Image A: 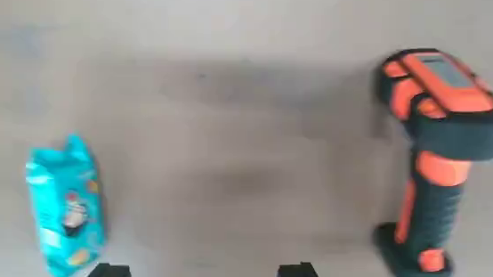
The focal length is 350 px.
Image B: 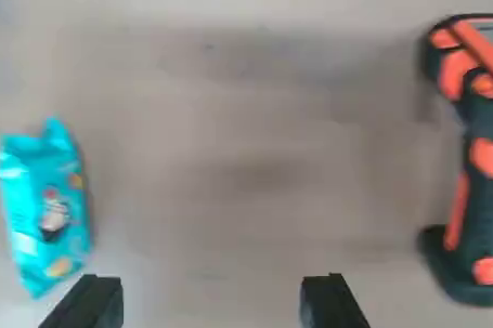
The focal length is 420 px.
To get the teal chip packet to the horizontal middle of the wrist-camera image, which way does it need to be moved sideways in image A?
right

